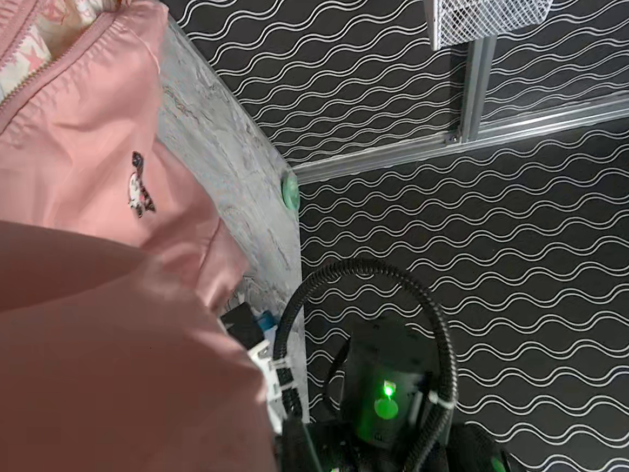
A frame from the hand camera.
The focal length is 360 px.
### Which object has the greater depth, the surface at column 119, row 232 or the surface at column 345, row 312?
the surface at column 345, row 312

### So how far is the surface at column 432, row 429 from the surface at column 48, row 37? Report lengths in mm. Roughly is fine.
about 362 mm

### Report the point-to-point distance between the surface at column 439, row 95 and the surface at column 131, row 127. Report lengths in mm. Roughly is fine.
about 639 mm

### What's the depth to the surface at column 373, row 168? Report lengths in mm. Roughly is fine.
about 905 mm

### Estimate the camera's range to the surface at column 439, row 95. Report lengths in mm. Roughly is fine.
about 741 mm

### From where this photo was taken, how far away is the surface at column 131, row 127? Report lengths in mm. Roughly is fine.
about 270 mm

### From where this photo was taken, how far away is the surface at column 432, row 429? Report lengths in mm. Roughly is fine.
about 266 mm

